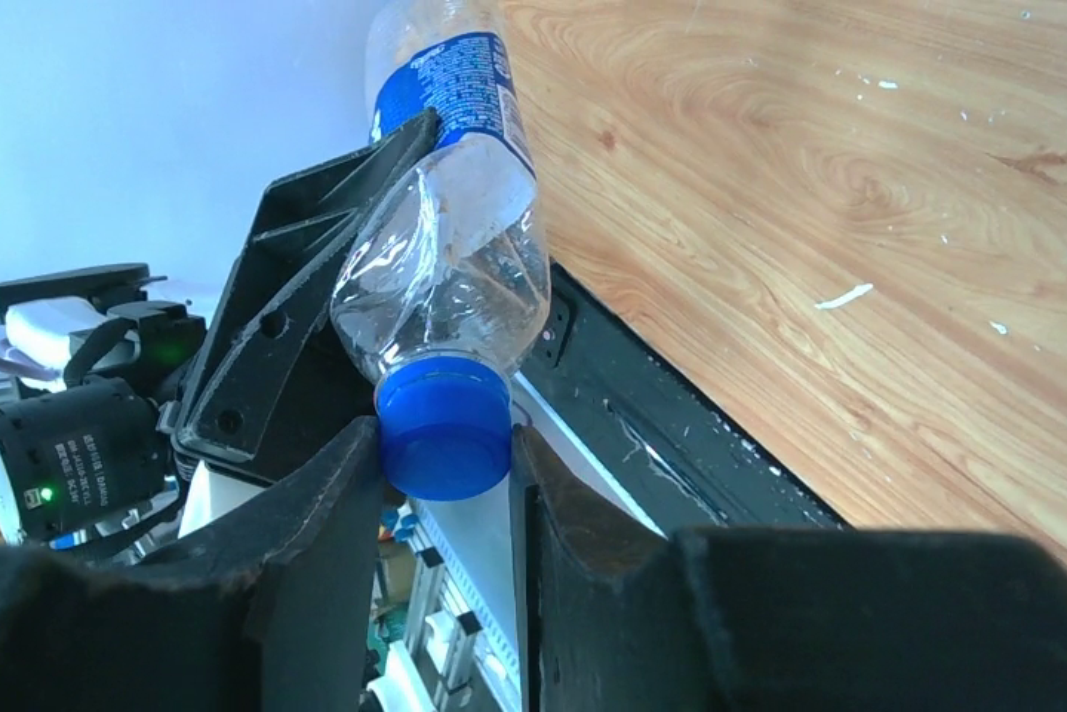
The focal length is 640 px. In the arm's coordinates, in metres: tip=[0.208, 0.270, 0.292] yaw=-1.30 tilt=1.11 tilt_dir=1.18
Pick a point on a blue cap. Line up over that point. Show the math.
Blue cap: pixel (445, 422)
Going straight down, the gripper lands at: (982, 291)
Gap right in the image ~ 0.015 m (measured parallel to the ground, though from here the point appears left of the landing spot)
Gap up in the image ~ 0.008 m (measured parallel to the ground, though from here the point appears below the landing spot)
Image right, in the arm's axes = (cos(yaw), sin(yaw)) = (cos(-1.30), sin(-1.30)) = (0.267, -0.964)
Image up, in the arm's axes = (-sin(yaw), cos(yaw)) = (0.964, 0.267)
Move = gap right * image right + gap up * image up = 0.015 * (0.267, -0.964) + 0.008 * (0.964, 0.267) = (0.012, -0.012) m
Goal = tip + move = (0.208, 0.270) + (0.012, -0.012) = (0.220, 0.258) m
Length of the move = sqrt(0.012**2 + (-0.012)**2) = 0.017 m
Lined up already (within 0.02 m)? 0.017 < 0.02, so yes
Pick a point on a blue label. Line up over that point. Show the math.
Blue label: pixel (454, 77)
Going straight down, the gripper lands at: (982, 291)
Gap right in the image ~ -0.071 m
Gap up in the image ~ 0.086 m
Image right, in the arm's axes = (cos(yaw), sin(yaw)) = (cos(-1.30), sin(-1.30)) = (0.267, -0.964)
Image up, in the arm's axes = (-sin(yaw), cos(yaw)) = (0.964, 0.267)
Move = gap right * image right + gap up * image up = -0.071 * (0.267, -0.964) + 0.086 * (0.964, 0.267) = (0.064, 0.091) m
Goal = tip + move = (0.208, 0.270) + (0.064, 0.091) = (0.272, 0.361) m
Length of the move = sqrt(0.064**2 + 0.091**2) = 0.111 m
Lined up already (within 0.02 m)? 0.111 >= 0.02, so no
